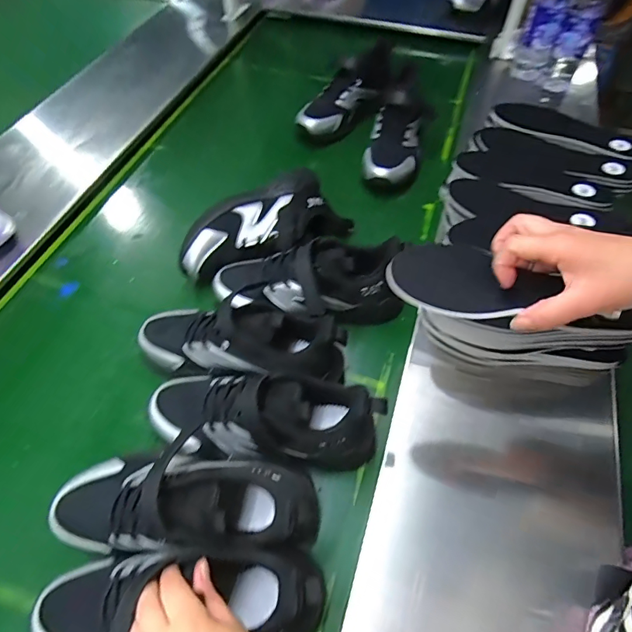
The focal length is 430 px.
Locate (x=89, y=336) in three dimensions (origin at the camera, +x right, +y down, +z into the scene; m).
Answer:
(-0.308, 0.028, 0.587)

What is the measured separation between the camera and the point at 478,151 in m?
0.637

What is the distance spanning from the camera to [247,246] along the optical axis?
58.7cm

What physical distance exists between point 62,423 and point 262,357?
266 mm

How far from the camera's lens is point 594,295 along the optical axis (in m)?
0.300

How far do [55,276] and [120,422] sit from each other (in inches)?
10.10

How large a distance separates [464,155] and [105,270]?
1.821 ft

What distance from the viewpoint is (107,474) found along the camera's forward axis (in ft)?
1.382

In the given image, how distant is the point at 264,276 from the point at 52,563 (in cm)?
37.7

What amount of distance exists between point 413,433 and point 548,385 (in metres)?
0.329

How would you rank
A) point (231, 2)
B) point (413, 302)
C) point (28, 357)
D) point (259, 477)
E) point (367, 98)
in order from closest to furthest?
point (413, 302)
point (259, 477)
point (28, 357)
point (367, 98)
point (231, 2)

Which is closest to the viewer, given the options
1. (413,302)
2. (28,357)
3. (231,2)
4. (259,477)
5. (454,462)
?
(413,302)

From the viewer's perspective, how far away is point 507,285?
33.7 centimetres

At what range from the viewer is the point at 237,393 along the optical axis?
1.453ft

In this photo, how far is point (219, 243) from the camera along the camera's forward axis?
0.575 m

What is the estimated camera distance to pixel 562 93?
809 millimetres

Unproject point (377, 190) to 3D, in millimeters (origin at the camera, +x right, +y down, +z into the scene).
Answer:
(100, -206, 707)

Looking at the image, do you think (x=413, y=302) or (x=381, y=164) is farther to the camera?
(x=381, y=164)

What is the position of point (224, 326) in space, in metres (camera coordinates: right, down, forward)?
(-0.101, 0.012, 0.474)

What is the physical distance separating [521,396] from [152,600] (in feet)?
1.543

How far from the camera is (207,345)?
482 mm

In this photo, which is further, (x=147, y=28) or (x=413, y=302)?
(x=147, y=28)
